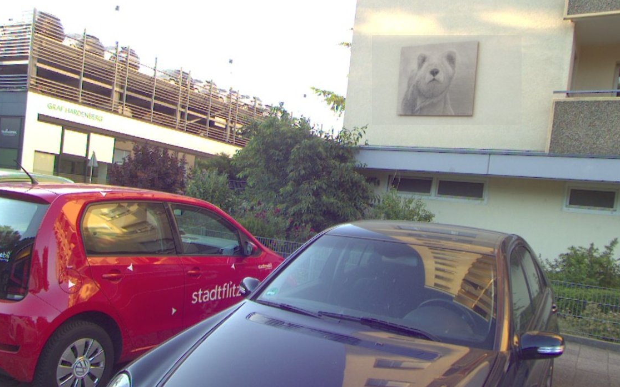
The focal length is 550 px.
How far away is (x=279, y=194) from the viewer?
1301 cm

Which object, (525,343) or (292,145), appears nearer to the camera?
(525,343)

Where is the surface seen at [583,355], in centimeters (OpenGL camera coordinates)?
(322, -185, -654)

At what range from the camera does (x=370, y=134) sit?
45.3 ft

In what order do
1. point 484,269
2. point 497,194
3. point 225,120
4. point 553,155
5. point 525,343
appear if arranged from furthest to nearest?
point 225,120, point 497,194, point 553,155, point 484,269, point 525,343

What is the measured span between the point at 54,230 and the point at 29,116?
1071 inches

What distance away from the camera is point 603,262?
9.07 m

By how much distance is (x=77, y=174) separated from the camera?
145 ft

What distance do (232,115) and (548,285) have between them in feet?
125

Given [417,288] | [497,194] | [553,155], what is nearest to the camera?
[417,288]

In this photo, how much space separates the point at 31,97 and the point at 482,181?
78.0ft

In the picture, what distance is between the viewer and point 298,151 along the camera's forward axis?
12.5 m

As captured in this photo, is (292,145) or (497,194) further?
(292,145)

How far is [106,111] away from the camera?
3304cm

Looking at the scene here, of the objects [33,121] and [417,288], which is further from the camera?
[33,121]

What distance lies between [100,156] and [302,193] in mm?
22457

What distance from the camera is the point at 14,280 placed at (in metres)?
3.45

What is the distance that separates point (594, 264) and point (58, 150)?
2698cm

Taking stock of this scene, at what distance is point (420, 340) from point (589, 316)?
186 inches

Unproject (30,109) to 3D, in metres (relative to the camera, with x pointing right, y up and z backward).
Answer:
(-14.15, 4.10, -27.41)

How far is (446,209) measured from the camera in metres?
12.7

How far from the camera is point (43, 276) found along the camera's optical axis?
341cm

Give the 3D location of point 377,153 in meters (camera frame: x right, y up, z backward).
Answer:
(1.54, 0.87, -12.89)
